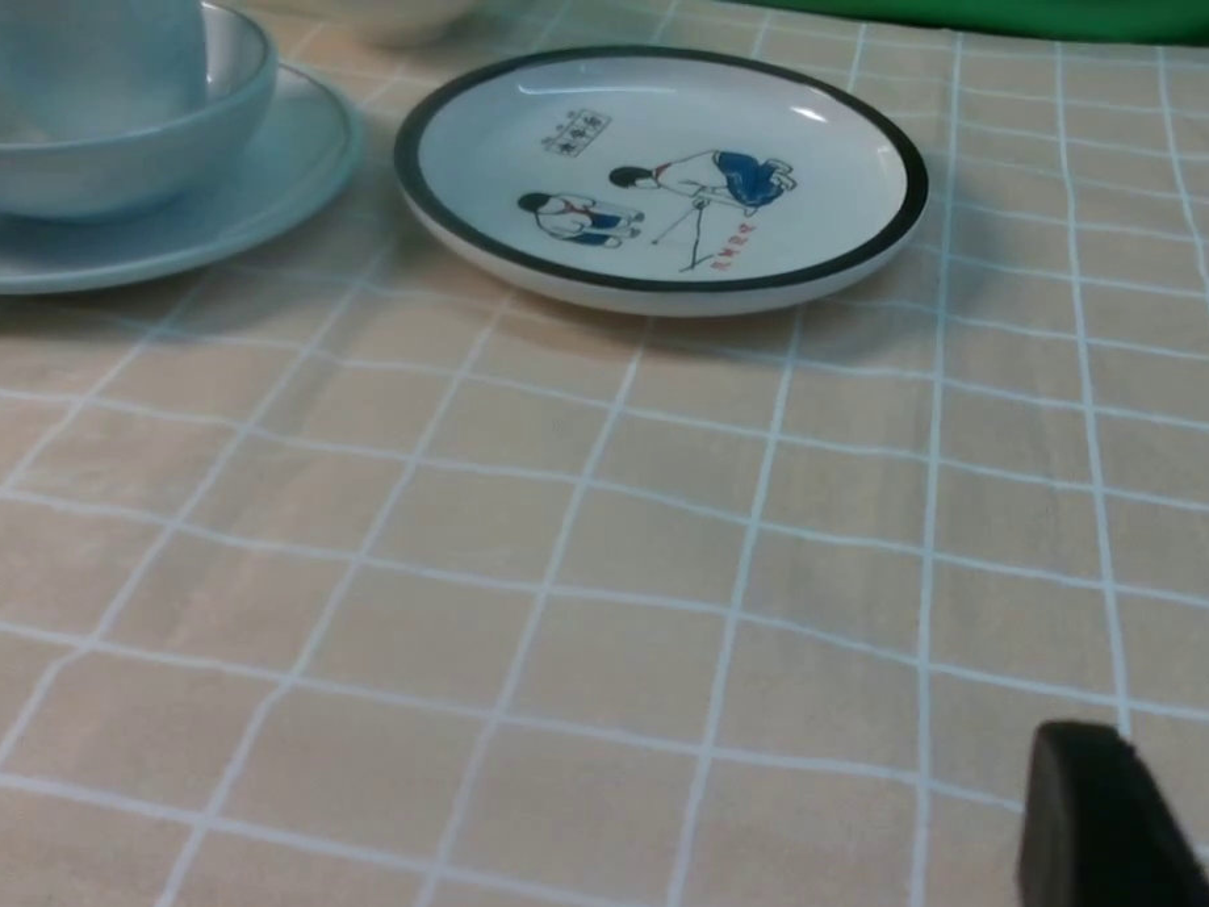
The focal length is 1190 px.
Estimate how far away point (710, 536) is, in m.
0.33
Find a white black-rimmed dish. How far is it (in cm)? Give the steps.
Location: (657, 182)
Edge pixels: (394, 159), (926, 205)
Apparent size = sqrt((926 - 394)**2 + (205 - 159)**2) = 534 px
Physical size ~ 19.0 cm
Depth = focal length * physical size / apparent size = 1190 * 19.0 / 534 = 42.3 cm
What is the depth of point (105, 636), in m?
0.28
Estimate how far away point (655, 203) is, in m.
0.45
